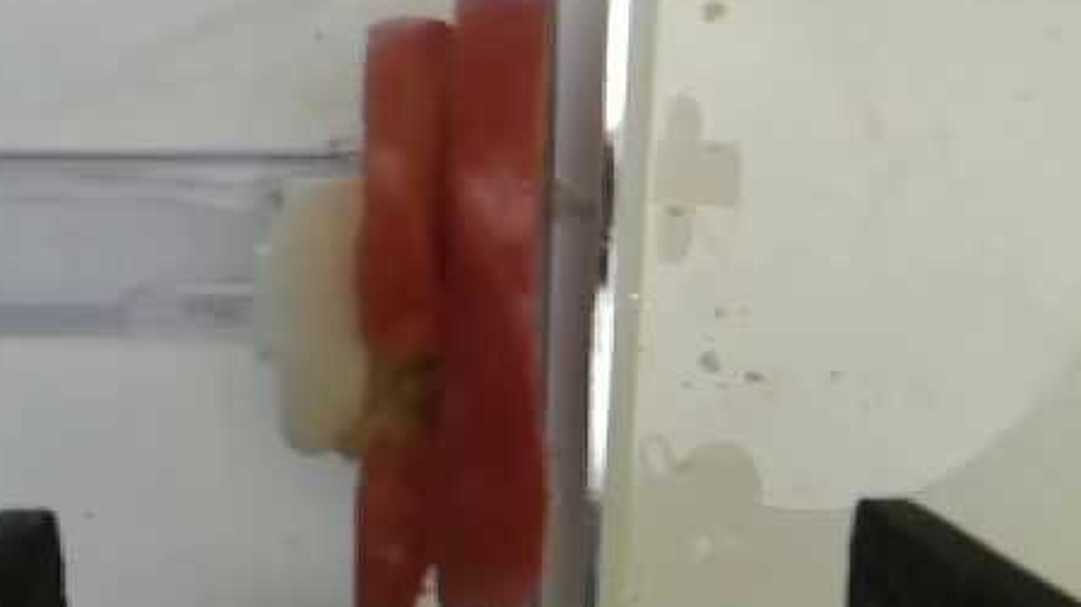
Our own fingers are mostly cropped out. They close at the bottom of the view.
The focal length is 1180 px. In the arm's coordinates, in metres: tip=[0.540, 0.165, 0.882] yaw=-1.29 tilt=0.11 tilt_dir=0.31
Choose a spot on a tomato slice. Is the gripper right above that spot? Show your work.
Tomato slice: pixel (489, 461)
Spot straight below the gripper: (453, 449)
Offset right in the image ≈ 0.005 m
Offset up in the image ≈ -0.001 m
Image right, in the arm's axes = (cos(yaw), sin(yaw)) = (cos(-1.29), sin(-1.29)) = (0.277, -0.961)
Image up, in the arm's axes = (-sin(yaw), cos(yaw)) = (0.961, 0.277)
Move = offset right × image right + offset up × image up = 0.005 × (0.277, -0.961) + (-0.001) × (0.961, 0.277) = (0.000, -0.005) m
Goal = tip + move = (0.540, 0.165) + (0.000, -0.005) = (0.540, 0.160) m
Length of the move = √(0.000² + (-0.005)²) = 0.005 m
Lined up (within 0.02 m)? 0.005 < 0.02, so yes
